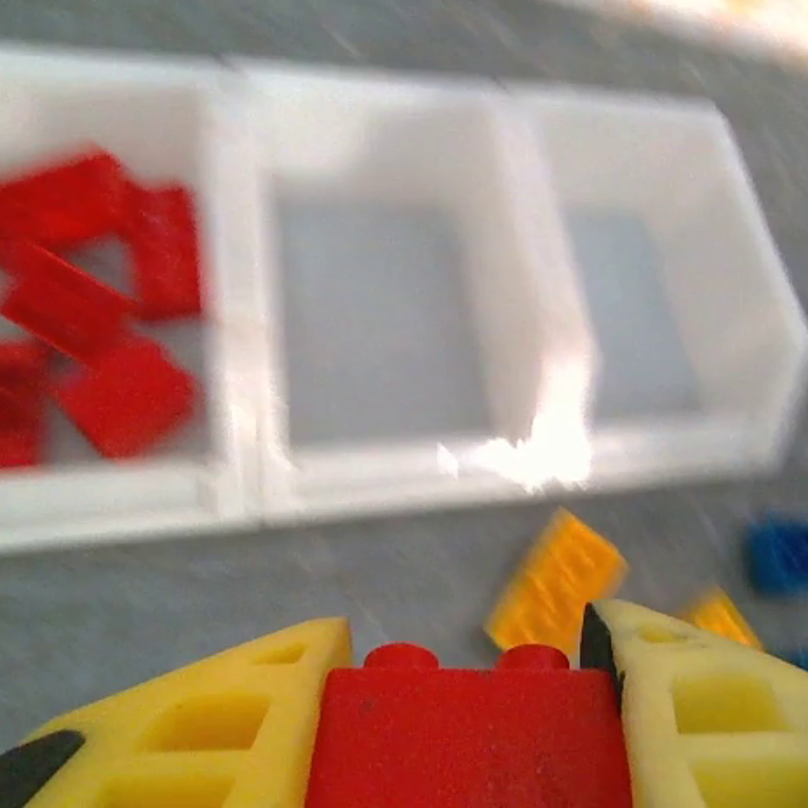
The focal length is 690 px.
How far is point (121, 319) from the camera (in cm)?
28.1
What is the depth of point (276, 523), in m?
0.29
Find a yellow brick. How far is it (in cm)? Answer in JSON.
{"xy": [573, 565], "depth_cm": 29.4}
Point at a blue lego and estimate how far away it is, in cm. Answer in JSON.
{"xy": [789, 559], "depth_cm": 32.6}
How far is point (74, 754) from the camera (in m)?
0.06
